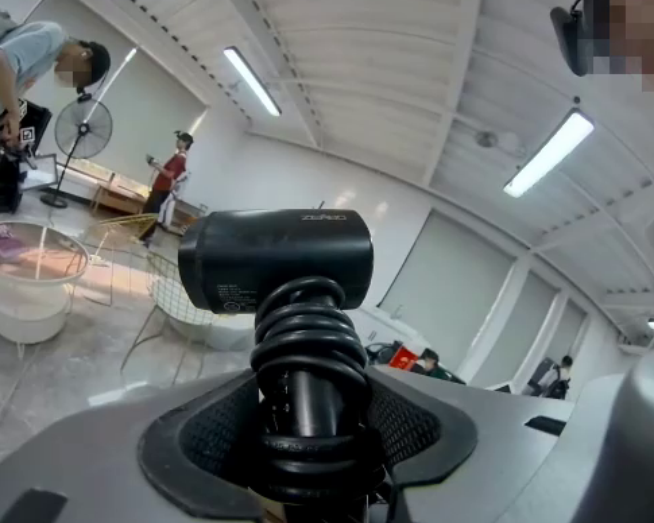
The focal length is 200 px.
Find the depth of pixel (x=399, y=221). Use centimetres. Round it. 312 cm.
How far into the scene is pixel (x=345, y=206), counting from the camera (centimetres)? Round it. 330 cm.
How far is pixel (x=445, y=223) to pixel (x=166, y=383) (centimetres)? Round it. 375 cm.
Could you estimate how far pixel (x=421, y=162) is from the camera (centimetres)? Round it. 271 cm.
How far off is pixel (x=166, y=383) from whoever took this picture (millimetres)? 842 mm.
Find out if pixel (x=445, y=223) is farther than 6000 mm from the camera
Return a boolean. False
